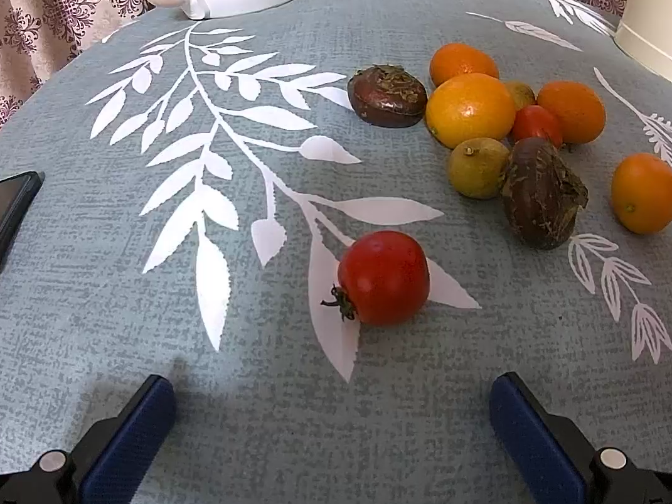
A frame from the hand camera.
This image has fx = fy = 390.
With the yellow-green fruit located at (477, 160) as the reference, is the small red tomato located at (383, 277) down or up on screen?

Down.

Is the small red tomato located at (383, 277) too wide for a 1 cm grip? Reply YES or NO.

YES.

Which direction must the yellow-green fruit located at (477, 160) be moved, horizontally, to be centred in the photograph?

Left.

